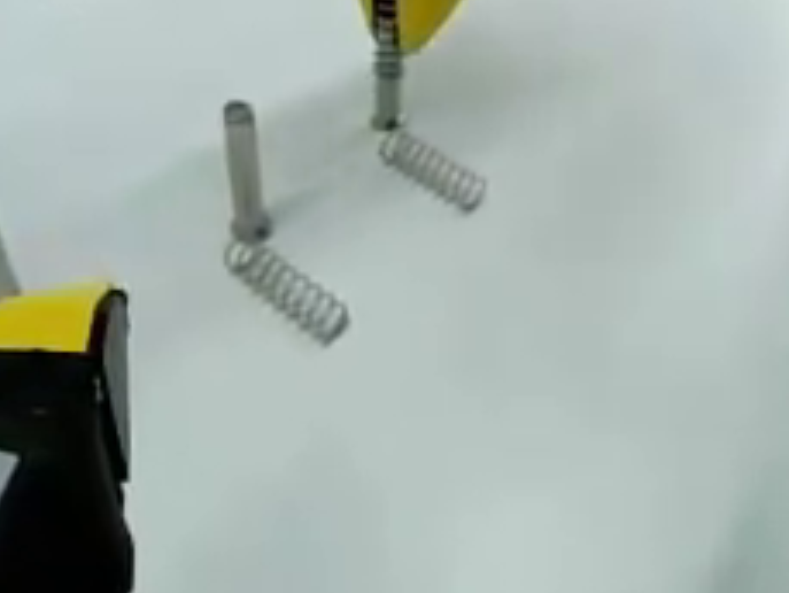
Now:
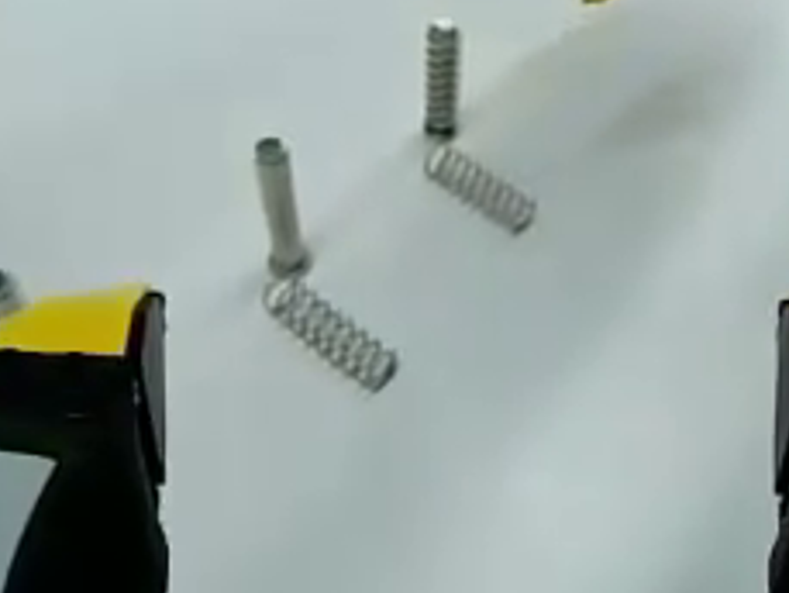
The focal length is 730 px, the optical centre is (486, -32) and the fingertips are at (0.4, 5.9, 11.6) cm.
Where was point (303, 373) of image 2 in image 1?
[261, 325]
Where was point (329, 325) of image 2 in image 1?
[285, 280]
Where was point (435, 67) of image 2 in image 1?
[382, 73]
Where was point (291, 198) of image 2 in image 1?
[254, 162]
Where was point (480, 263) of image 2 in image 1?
[433, 236]
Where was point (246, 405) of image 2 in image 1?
[205, 351]
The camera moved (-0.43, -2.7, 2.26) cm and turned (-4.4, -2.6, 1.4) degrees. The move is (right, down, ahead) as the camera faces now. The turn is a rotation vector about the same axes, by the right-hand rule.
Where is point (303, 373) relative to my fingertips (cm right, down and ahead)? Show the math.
Same point in image 1: (261, 325)
Lens distortion: too large to triangulate
Estimated depth ≈ 20.8 cm
Right of the camera ≈ -6.0 cm
Down from the camera ≈ 13.3 cm
Offset = (right, down, depth) - fingertips = (-6.0, 13.3, 20.8) - (0.4, 5.9, 11.6) = (-6.4, 7.4, 9.2) cm
Is that point where the fingertips would close? no
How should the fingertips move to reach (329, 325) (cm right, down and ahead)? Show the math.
Same point in image 1: (285, 280)
Lens distortion: significant, but it mostly cancels in the depth
Without the rotation = (285, 280) rotated by (4.4, 2.6, -1.4) degrees = (332, 217)
Parallax in y = 217 - 325 = -108 px
Pixels from centre = 217 - (-32) = 249 px
Depth = (focal length × move down - pixels from centre × move ahead) / parallax = (730 × (-2.7) - 249 × 2.26) / (-108) = (-1971 - 562.74) / (-108) = -2533.74 / (-108) = 23.5 cm
Right of the camera ≈ -5.6 cm
Down from the camera ≈ 12.8 cm
Offset = (right, down, depth) - fingertips = (-5.6, 12.8, 23.5) - (0.4, 5.9, 11.6) = (-6.0, 6.9, 11.9) cm
Is that point where the fingertips would close? no
